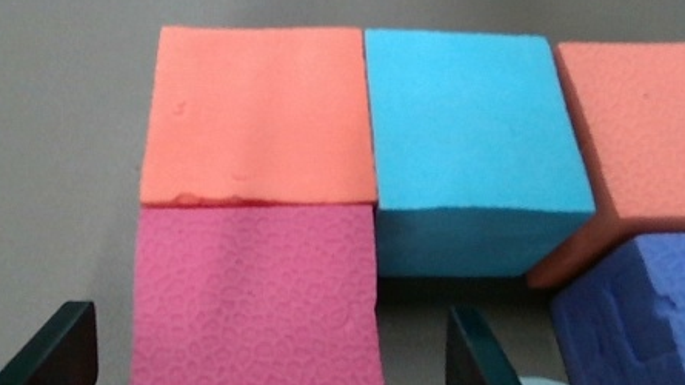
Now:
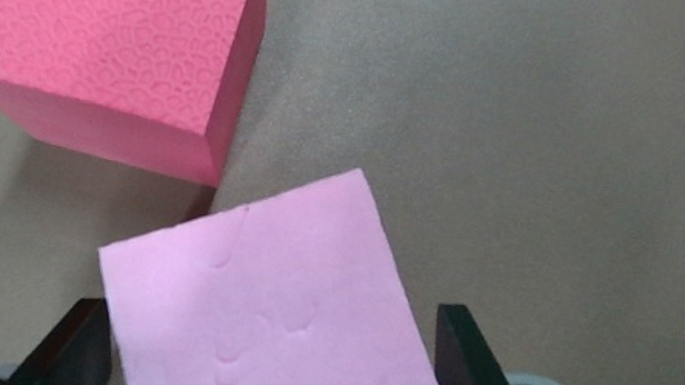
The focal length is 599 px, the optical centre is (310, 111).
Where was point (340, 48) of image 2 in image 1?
out of view
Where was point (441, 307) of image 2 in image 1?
on the gripper
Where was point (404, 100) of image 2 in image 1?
out of view
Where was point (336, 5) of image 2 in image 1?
out of view
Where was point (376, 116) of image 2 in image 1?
out of view
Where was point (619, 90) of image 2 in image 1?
out of view
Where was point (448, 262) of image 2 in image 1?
out of view
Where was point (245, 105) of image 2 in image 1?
out of view
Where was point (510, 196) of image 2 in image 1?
out of view
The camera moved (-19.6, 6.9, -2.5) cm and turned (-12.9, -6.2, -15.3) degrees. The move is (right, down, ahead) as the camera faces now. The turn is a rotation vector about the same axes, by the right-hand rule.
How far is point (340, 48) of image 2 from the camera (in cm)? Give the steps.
In image 1: out of view, so can't triangulate
Depth: about 21.0 cm
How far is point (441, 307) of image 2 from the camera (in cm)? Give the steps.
In image 1: it moves with the camera, so can't triangulate
Depth: about 14.8 cm
